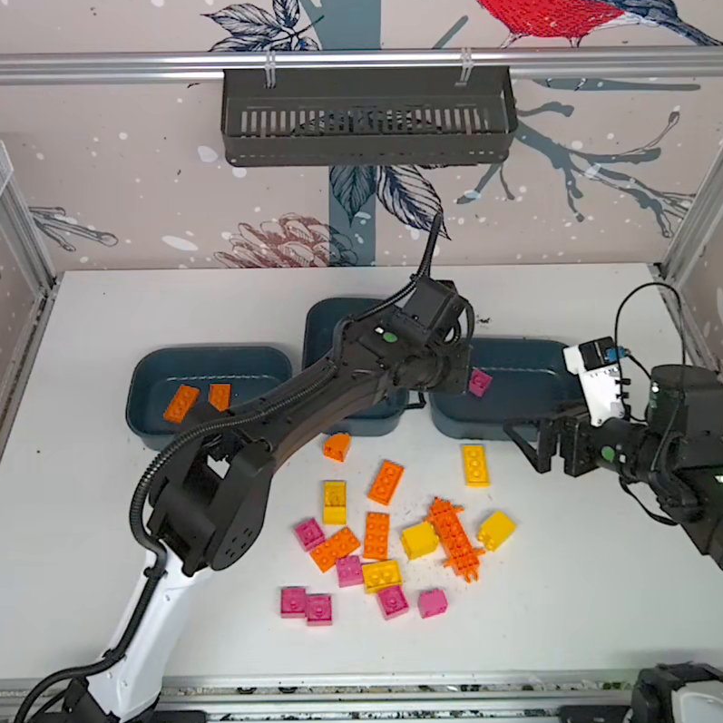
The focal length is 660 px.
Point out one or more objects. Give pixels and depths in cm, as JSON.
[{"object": "orange long lego diagonal", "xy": [343, 542], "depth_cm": 89.7}, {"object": "pink lego under diagonal", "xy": [349, 567], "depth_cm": 87.2}, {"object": "yellow square lego", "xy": [494, 533], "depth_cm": 89.6}, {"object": "orange long lego", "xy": [376, 522], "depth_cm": 92.2}, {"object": "pink lego bottom left pair", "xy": [320, 608], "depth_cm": 84.9}, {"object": "orange fence lego piece", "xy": [464, 554], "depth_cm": 88.1}]
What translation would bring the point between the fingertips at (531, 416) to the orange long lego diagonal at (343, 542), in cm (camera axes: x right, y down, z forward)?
-23.1, 18.2, 8.0
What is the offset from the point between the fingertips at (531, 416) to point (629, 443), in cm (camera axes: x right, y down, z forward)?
6.1, 1.0, -13.2
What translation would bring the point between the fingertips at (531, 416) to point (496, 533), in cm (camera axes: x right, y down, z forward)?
-2.1, 17.1, 8.4
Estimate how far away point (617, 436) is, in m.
0.699
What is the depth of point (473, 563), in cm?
87.4
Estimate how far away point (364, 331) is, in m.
0.717
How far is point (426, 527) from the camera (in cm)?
89.7
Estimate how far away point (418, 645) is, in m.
0.825
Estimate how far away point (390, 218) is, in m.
1.215
